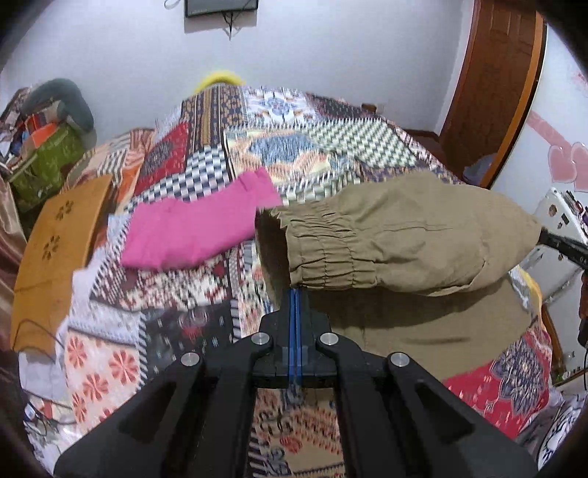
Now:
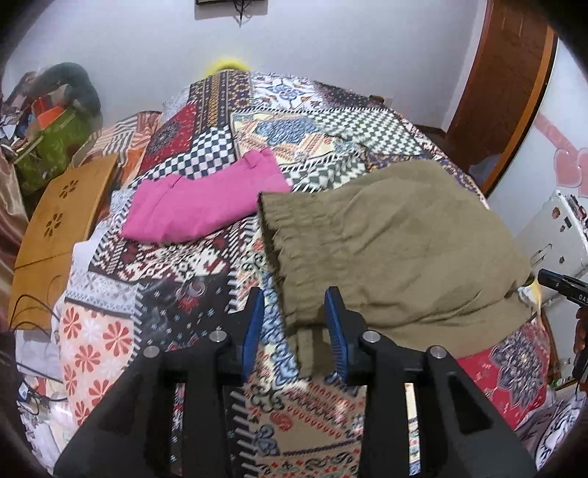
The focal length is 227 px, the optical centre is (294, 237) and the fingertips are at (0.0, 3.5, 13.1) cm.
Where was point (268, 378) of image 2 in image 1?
[275, 405]
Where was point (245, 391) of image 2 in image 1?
[254, 418]
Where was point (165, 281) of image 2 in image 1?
[168, 310]
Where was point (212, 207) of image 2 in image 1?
[209, 231]
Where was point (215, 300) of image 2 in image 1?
[218, 329]
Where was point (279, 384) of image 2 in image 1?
[286, 409]
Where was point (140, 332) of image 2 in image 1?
[145, 360]
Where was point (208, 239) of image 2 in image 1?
[207, 266]
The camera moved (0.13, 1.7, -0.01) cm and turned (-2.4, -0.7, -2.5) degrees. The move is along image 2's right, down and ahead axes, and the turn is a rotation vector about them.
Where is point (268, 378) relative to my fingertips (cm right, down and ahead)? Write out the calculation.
Same point in image 1: (275, 405)
Lens distortion: too large to triangulate
Depth by eye ≈ 14.5 cm
Right of the camera ≈ -2.0 cm
Down from the camera ≈ 10.6 cm
Offset = (right, down, depth) − fingertips = (-2.0, 10.6, 14.5) − (0.0, 3.5, 13.1) = (-2.0, 7.1, 1.4) cm
Between the fingers? no
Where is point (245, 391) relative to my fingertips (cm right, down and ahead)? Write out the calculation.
Same point in image 1: (254, 418)
Lens distortion: too large to triangulate
Depth by eye ≈ 13.7 cm
Right of the camera ≈ -3.7 cm
Down from the camera ≈ 11.5 cm
Offset = (right, down, depth) − fingertips = (-3.7, 11.5, 13.7) − (0.0, 3.5, 13.1) = (-3.7, 8.0, 0.6) cm
Between the fingers? no
